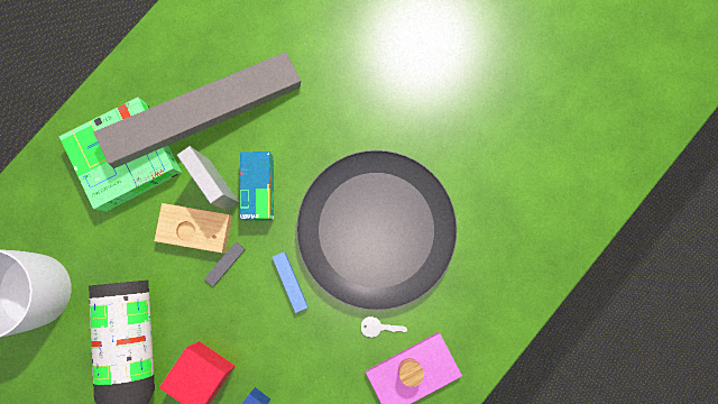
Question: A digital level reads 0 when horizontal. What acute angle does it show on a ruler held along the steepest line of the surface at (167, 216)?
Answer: Around 0°

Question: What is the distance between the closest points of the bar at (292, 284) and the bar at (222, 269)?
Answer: Around 3.8 cm

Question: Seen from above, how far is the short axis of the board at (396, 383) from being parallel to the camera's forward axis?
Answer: Around 27°

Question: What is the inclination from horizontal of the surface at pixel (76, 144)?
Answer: Around 0°

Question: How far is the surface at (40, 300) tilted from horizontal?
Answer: Around 89°

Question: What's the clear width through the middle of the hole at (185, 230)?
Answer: Around 2.4 cm

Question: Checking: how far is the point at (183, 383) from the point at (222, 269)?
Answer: Around 14.3 cm

